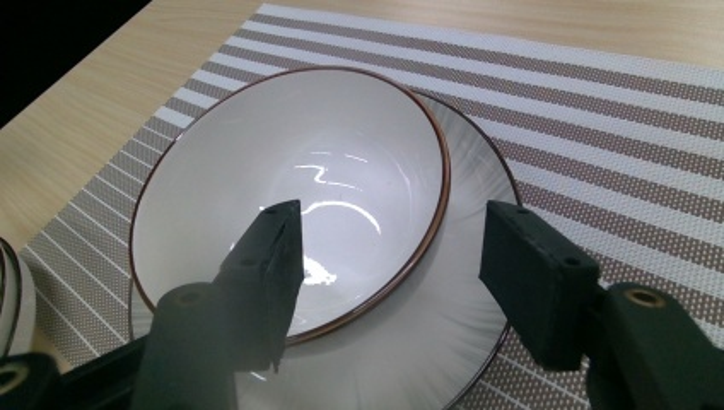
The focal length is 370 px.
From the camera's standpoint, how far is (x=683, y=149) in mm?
177

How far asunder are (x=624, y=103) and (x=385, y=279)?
0.527 feet

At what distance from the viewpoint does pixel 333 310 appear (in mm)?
171

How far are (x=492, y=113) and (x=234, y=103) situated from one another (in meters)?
0.14

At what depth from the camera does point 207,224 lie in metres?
0.15

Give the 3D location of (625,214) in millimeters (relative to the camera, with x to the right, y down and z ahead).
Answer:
(121, 5, 168)

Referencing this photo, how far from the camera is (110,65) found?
1.185ft

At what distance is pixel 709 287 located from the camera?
14.5cm

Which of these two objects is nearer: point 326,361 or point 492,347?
point 492,347

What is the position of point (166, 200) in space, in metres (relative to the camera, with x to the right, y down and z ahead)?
(-0.077, -0.001, 0.146)

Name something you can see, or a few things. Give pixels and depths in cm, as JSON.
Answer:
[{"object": "plate", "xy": [427, 359], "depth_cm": 14.6}]

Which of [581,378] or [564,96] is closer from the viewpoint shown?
[581,378]

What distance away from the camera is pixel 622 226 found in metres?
0.17

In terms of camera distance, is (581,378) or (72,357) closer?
(581,378)

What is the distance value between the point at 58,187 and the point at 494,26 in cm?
34.2

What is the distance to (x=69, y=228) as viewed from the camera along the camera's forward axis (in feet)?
0.83

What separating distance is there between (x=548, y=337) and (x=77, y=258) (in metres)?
0.27

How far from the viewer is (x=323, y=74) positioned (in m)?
0.16
